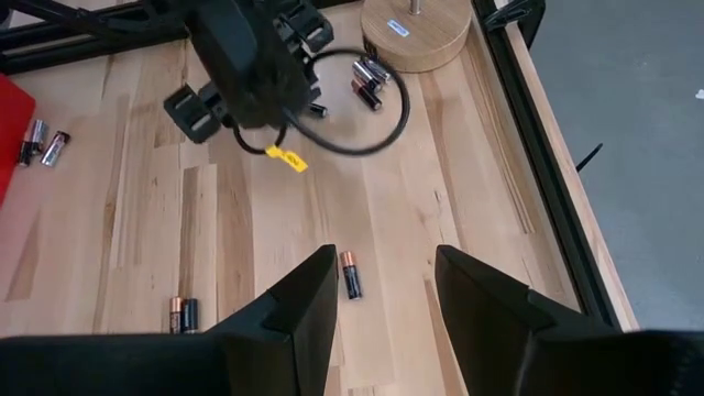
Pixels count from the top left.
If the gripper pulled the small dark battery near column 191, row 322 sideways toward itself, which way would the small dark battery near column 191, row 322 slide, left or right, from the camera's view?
right
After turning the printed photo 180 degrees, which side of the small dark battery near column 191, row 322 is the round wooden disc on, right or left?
left
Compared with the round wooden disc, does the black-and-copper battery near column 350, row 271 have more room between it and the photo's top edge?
yes
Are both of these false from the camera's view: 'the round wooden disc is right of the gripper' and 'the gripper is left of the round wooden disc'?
no
